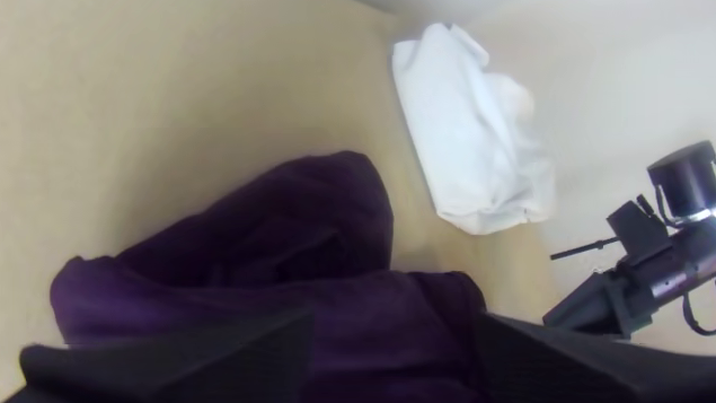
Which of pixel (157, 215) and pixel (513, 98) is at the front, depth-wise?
pixel (157, 215)

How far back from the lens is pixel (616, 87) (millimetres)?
1374 mm

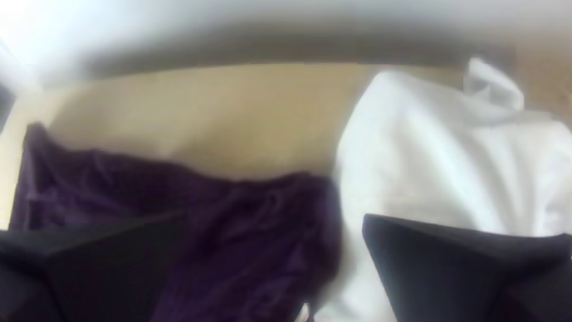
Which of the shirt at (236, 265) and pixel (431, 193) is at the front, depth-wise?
pixel (431, 193)

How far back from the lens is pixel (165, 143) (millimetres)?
325 mm

